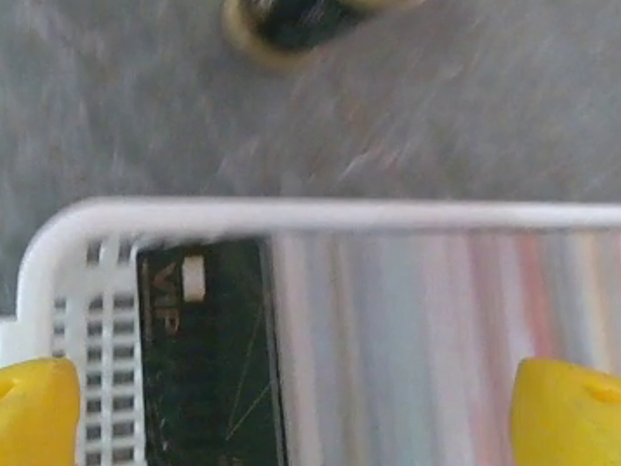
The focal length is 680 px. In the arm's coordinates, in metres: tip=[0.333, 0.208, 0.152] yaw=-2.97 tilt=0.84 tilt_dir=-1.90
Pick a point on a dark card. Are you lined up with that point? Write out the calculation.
Dark card: pixel (211, 404)
Going straight down, the gripper lands at: (95, 351)
Error right in the image ≈ 0.022 m
Error up in the image ≈ -0.012 m
Image right, in the arm's axes = (cos(yaw), sin(yaw)) = (cos(-2.97), sin(-2.97)) = (-0.985, -0.171)
Image up, in the arm's axes = (-sin(yaw), cos(yaw)) = (0.171, -0.985)
Move = error right × image right + error up × image up = 0.022 × (-0.985, -0.171) + (-0.012) × (0.171, -0.985) = (-0.024, 0.008) m
New position = tip + move = (0.333, 0.208) + (-0.024, 0.008) = (0.309, 0.216) m
Distance to move = √((-0.024)² + 0.008²) = 0.025 m
Lined up (within 0.02 m)? 0.025 ≥ 0.02, so no
